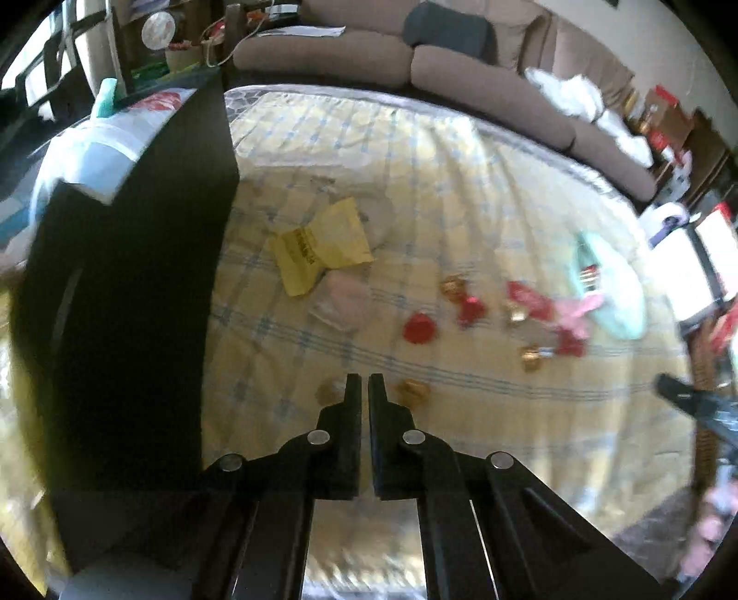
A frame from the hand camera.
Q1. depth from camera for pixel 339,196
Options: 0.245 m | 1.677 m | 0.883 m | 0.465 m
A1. 0.245 m

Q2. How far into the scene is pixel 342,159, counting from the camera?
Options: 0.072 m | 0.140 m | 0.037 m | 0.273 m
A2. 0.273 m

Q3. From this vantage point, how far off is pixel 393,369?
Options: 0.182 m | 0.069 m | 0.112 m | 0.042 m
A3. 0.182 m

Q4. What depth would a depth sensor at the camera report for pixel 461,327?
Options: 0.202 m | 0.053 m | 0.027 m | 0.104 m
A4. 0.202 m

